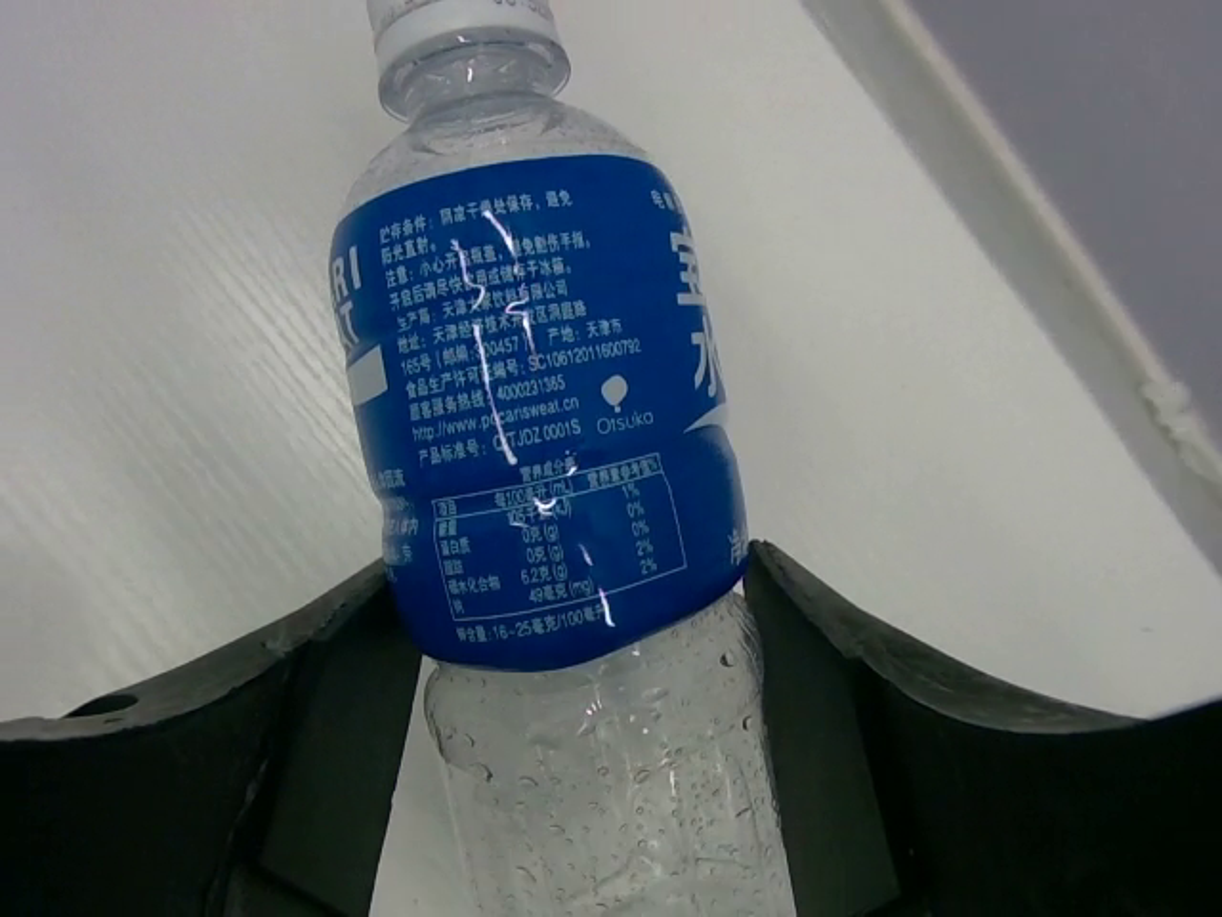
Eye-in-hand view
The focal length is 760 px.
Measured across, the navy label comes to 0.052 meters.
